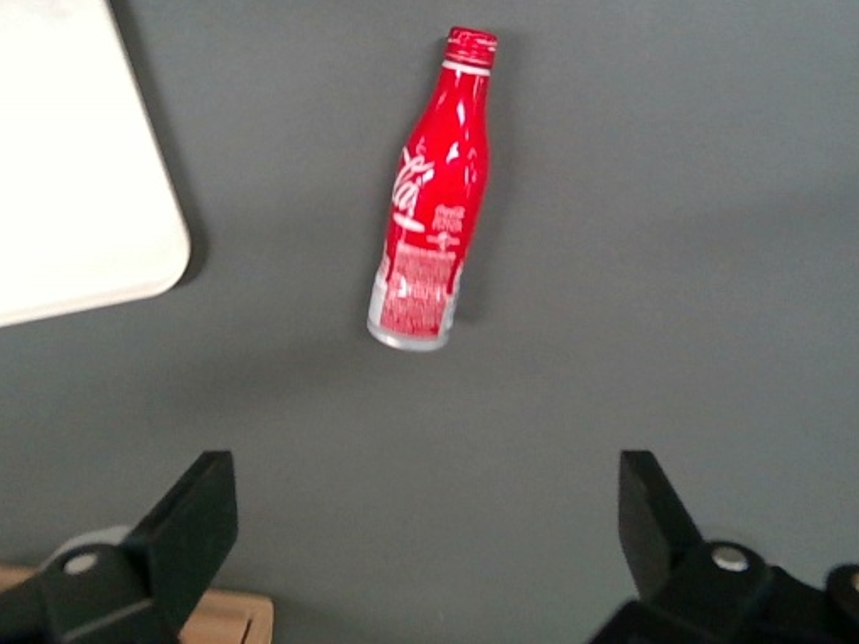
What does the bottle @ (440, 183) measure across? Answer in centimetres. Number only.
4.9
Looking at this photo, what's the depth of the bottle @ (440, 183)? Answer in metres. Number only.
0.361
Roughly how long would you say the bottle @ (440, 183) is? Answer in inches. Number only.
7.4
